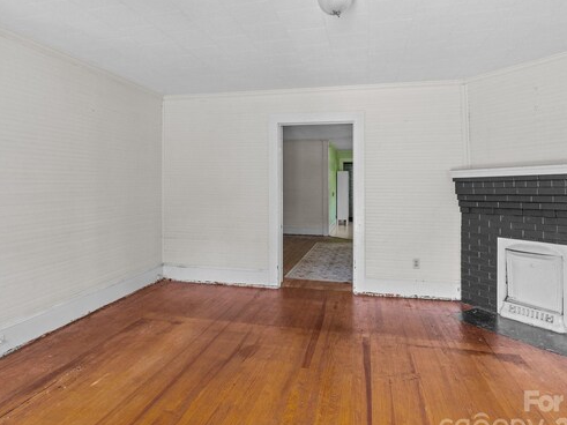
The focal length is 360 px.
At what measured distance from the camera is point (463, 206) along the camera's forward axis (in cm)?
387

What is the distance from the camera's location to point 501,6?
92.2 inches

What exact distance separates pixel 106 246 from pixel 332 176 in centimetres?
763

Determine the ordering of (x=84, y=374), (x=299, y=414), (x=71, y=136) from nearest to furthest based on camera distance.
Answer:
1. (x=299, y=414)
2. (x=84, y=374)
3. (x=71, y=136)

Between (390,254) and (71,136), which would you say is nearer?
(71,136)

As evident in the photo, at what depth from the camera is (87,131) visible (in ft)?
11.2

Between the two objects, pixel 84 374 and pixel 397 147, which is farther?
pixel 397 147

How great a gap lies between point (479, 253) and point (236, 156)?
2.97 metres

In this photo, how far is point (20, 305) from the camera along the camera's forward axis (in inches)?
108

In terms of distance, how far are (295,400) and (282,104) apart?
3.29 metres

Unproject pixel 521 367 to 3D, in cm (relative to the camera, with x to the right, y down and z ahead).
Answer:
(164, 107, 251)

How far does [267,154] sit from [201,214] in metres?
1.17

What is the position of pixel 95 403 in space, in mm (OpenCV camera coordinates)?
(-1094, 1109, 2042)

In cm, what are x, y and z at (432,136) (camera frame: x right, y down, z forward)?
(165, -84, 400)

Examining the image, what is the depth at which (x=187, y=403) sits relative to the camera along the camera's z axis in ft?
6.75

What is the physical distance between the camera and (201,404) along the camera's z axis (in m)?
2.05

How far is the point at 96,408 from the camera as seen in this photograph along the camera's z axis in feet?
6.56

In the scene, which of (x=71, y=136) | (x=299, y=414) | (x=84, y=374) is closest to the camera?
(x=299, y=414)

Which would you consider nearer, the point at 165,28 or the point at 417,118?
the point at 165,28

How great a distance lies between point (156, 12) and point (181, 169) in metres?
2.48

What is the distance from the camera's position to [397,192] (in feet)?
13.4

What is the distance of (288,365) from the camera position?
8.26 feet

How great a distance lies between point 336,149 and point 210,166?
7.28 metres
